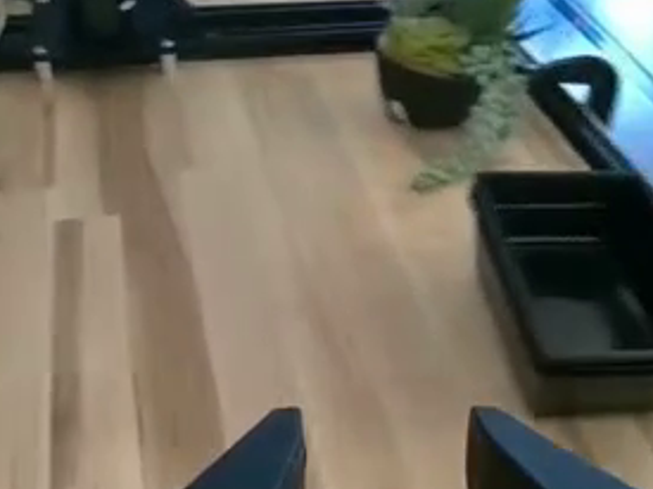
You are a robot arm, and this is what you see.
The range from the camera to the point at x=369, y=67 is 748 mm.
The distance between the camera and the point at x=609, y=278 comes out to 508 mm.
Relative to the camera, the point at x=112, y=13 is deeper than the point at x=599, y=181 by 187 mm.
The camera sees the point at x=248, y=335 at a depth of 459 mm.
